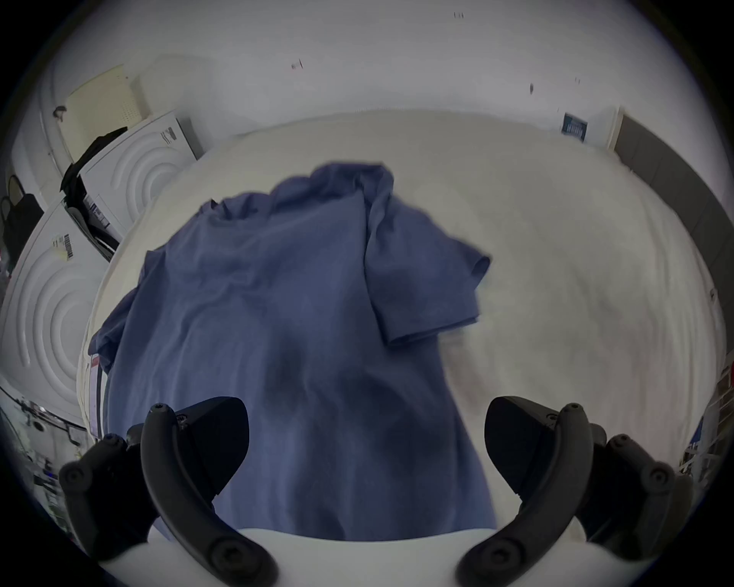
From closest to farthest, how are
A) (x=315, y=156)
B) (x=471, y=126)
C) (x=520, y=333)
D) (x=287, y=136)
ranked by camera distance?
(x=520, y=333) → (x=315, y=156) → (x=471, y=126) → (x=287, y=136)

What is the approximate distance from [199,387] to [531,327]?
0.321 metres

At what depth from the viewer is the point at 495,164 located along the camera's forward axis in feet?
1.102

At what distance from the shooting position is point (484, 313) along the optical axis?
187 mm

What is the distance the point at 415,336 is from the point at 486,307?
8.8 centimetres

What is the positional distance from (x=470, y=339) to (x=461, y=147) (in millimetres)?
448

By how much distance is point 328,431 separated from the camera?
0.121 metres

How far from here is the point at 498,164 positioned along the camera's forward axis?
33.7cm

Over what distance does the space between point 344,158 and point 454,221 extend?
0.286 metres

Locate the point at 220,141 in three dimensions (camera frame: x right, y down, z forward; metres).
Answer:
(-0.763, -0.798, 0.767)

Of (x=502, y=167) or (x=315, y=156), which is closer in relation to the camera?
(x=502, y=167)

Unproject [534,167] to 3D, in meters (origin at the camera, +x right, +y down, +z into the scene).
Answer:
(0.372, -0.284, 0.332)

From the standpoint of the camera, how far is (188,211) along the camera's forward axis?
0.408 m

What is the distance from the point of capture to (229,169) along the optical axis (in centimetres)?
50.9

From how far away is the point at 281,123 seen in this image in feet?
2.429

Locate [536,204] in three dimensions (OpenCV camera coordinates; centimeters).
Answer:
(27.6, -14.7, 26.3)

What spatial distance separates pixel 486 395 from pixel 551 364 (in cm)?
7.8

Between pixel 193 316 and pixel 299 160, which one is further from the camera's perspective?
pixel 299 160

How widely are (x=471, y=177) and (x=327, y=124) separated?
1.957ft

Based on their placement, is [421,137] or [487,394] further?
[421,137]

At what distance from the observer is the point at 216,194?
41.6cm

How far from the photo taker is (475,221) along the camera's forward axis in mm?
251

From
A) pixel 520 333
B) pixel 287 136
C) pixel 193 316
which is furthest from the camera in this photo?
pixel 287 136
